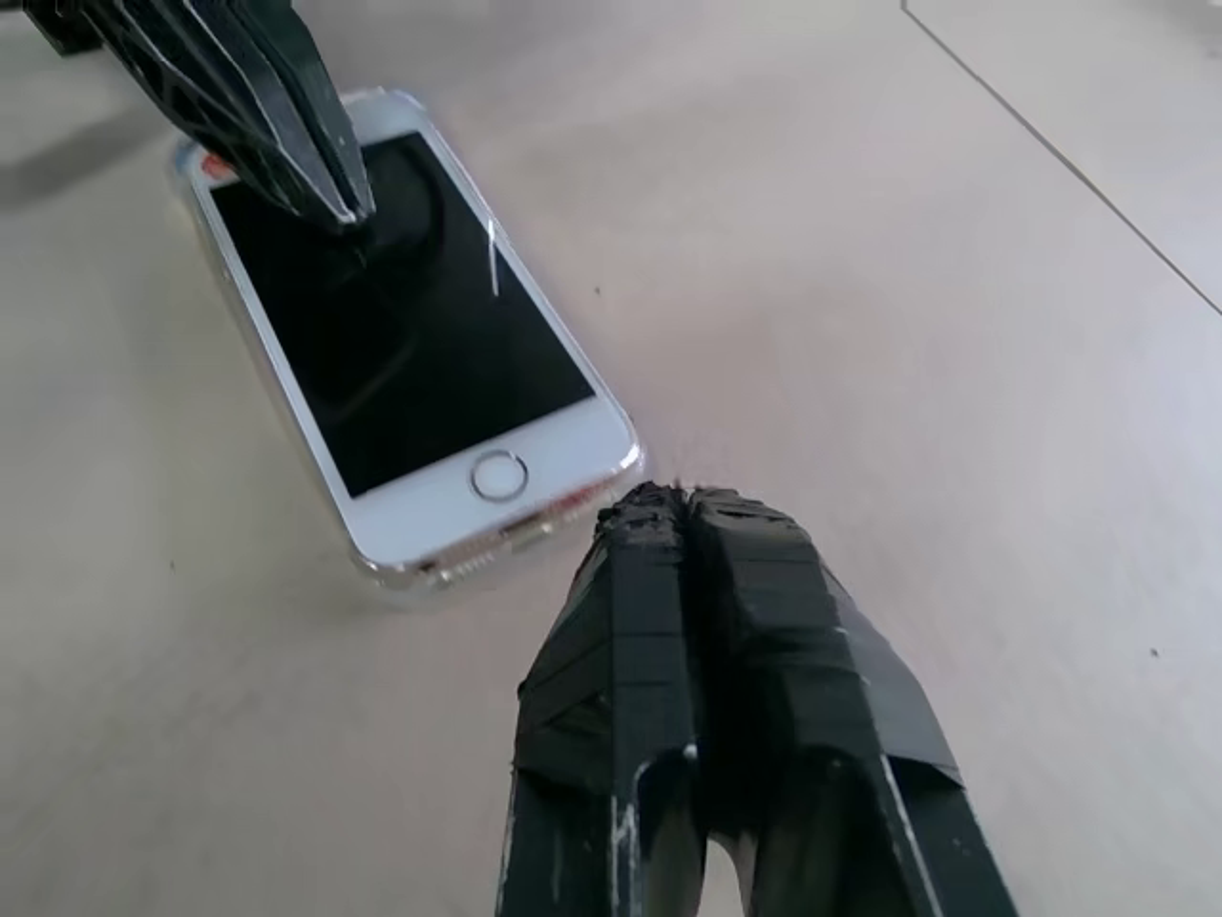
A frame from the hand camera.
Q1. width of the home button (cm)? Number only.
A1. 1.1

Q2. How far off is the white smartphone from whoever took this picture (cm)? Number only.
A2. 14.7

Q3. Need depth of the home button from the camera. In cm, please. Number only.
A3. 14.3

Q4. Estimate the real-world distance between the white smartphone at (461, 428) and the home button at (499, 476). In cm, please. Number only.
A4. 1.3

